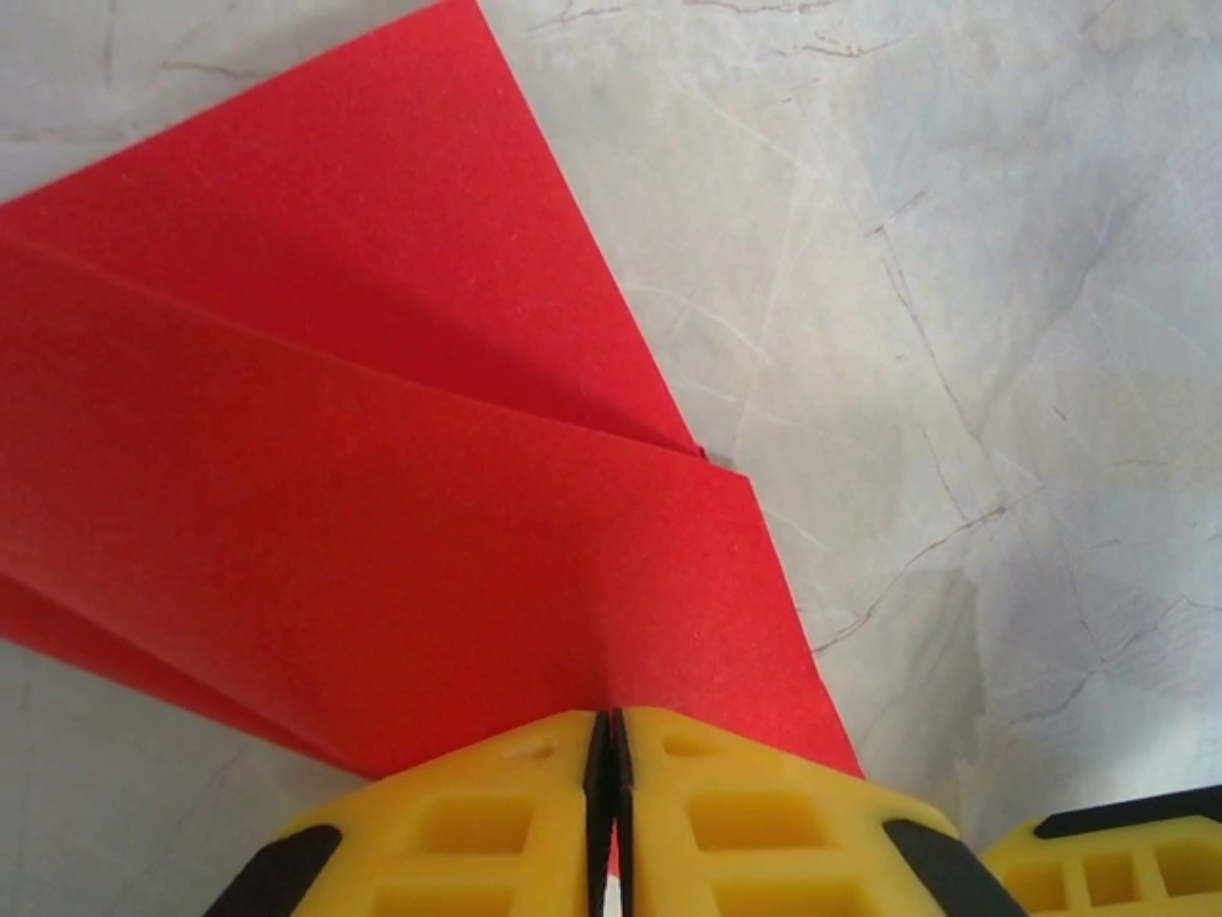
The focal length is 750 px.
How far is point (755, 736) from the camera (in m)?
0.11
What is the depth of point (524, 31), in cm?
7.7
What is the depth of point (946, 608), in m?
0.13
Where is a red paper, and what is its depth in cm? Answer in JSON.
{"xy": [358, 488], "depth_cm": 7.4}
